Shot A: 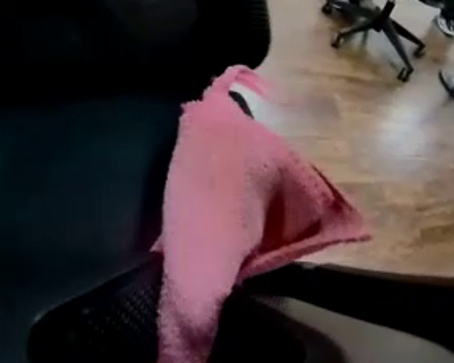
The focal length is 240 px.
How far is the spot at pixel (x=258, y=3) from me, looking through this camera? 12.8 centimeters
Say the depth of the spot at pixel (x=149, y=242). 13.3 centimeters
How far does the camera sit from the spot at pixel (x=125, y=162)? 15.6 centimeters
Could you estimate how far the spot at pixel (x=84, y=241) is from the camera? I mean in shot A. 12.9 centimeters
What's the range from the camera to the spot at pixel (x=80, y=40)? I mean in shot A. 13.2 centimeters
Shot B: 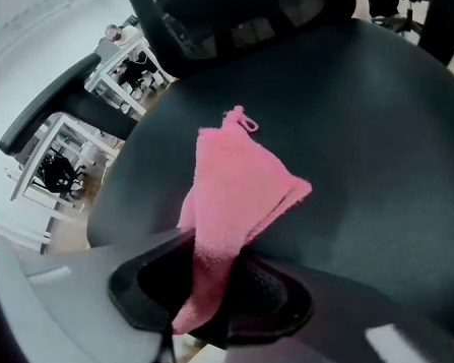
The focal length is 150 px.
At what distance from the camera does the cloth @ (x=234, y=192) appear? 9.0 centimeters
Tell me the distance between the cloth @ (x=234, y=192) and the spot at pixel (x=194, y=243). 4.0 centimeters
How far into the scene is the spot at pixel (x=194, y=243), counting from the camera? 9.2 centimeters
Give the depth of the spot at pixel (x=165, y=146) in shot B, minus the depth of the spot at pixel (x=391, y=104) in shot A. -73.6 centimeters
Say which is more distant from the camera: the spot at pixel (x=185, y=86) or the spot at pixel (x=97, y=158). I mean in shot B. the spot at pixel (x=97, y=158)
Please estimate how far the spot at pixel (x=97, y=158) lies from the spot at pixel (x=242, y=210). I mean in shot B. 274.5 centimeters
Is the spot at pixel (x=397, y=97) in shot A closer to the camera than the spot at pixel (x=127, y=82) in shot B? yes
